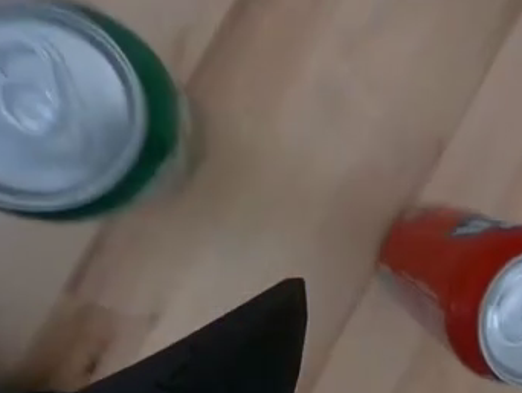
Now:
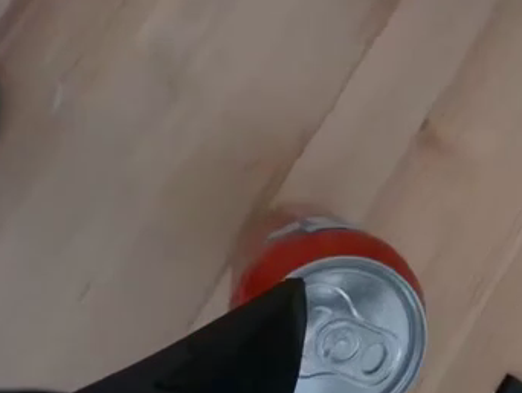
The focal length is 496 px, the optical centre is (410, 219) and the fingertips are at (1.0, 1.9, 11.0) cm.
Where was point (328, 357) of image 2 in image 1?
out of view
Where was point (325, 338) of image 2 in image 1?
out of view
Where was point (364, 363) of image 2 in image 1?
out of view
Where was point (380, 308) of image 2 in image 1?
out of view
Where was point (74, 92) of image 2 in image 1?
[258, 120]
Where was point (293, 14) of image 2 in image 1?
[430, 40]
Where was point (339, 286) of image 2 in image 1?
out of view
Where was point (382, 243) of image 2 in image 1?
out of view
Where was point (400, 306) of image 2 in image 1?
out of view
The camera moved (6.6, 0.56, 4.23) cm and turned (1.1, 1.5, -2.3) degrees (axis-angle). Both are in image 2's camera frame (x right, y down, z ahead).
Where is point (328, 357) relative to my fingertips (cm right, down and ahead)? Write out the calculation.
In image 1: out of view, so can't triangulate
Depth ≈ 14.6 cm
Right of the camera = (x − centre x) × depth ÷ focal length = (328 − 410) × 14.6 ÷ 496 = -2.4 cm
Down from the camera = (y − centre y) × depth ÷ focal length = (357 − 219) × 14.6 ÷ 496 = 4.1 cm
Offset = (right, down, depth) − fingertips = (-2.4, 4.1, 14.6) − (1.0, 1.9, 11.0) = (-3.4, 2.2, 3.6) cm
Between the fingers? no
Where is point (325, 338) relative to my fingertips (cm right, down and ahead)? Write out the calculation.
In image 1: out of view, so can't triangulate
Depth ≈ 14.6 cm
Right of the camera = (x − centre x) × depth ÷ focal length = (325 − 410) × 14.6 ÷ 496 = -2.5 cm
Down from the camera = (y − centre y) × depth ÷ focal length = (338 − 219) × 14.6 ÷ 496 = 3.5 cm
Offset = (right, down, depth) − fingertips = (-2.5, 3.5, 14.6) − (1.0, 1.9, 11.0) = (-3.5, 1.6, 3.6) cm
Between the fingers? no
